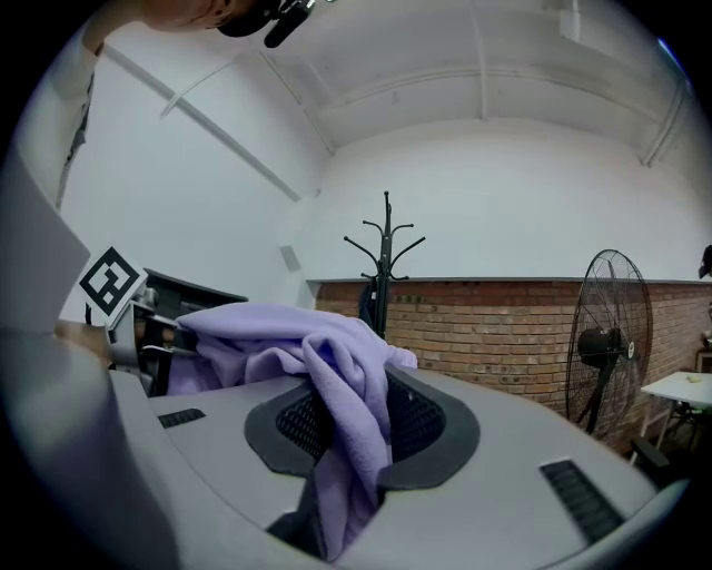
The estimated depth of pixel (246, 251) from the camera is 40 in.
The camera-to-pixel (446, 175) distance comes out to 41 in.
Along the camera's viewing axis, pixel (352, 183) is 56 in out.
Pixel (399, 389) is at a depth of 3 in.
